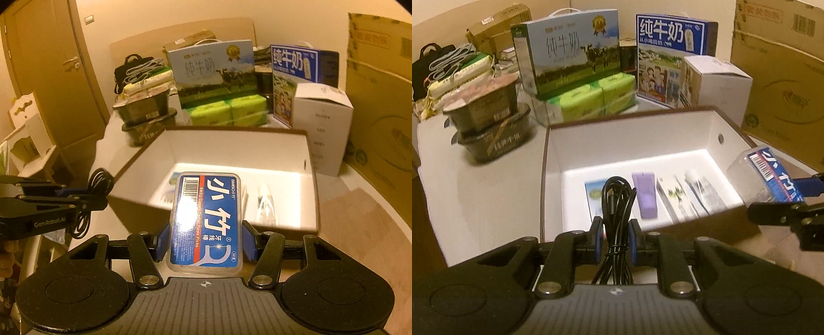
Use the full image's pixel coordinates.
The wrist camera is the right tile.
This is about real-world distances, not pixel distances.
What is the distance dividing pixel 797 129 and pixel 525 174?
673mm

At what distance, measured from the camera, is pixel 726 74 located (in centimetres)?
41.1

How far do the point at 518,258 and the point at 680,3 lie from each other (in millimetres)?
1406

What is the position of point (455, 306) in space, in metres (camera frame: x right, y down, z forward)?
(-0.045, 0.039, 0.042)

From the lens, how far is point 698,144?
0.494 meters

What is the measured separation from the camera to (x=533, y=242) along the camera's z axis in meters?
0.090

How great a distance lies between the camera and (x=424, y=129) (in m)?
0.694

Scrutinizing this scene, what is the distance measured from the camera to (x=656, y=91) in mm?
677

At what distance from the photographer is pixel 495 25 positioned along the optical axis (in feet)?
3.323

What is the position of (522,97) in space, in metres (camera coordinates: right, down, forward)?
(-0.268, -0.196, 0.576)

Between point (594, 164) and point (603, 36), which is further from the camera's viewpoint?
point (603, 36)

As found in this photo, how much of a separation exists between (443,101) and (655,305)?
113.0 cm

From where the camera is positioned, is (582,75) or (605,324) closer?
(605,324)

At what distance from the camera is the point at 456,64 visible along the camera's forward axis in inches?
29.25

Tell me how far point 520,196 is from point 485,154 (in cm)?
17.3

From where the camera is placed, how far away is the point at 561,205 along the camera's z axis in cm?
39.6

